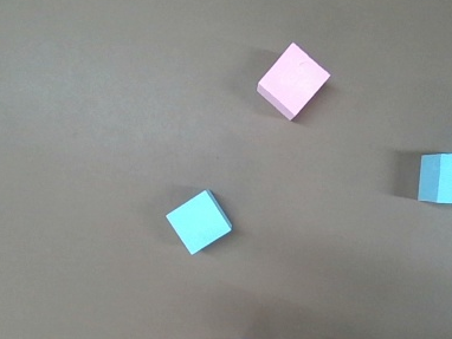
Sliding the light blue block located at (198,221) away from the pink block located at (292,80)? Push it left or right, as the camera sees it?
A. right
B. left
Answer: B
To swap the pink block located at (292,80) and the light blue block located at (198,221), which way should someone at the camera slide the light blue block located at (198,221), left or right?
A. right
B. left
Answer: A
